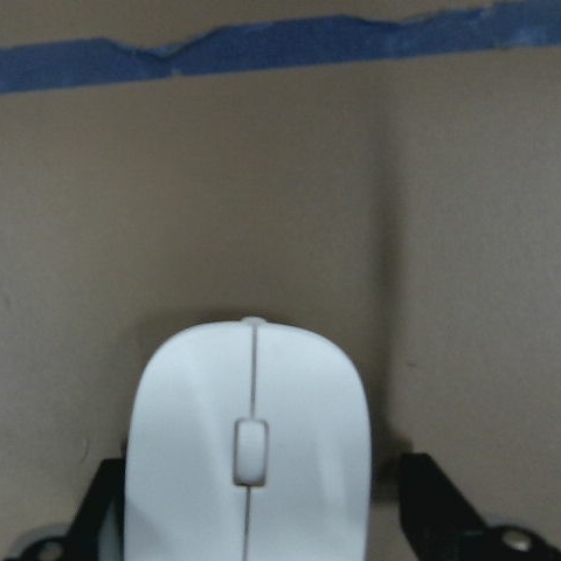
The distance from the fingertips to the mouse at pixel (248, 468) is 3.2 cm.
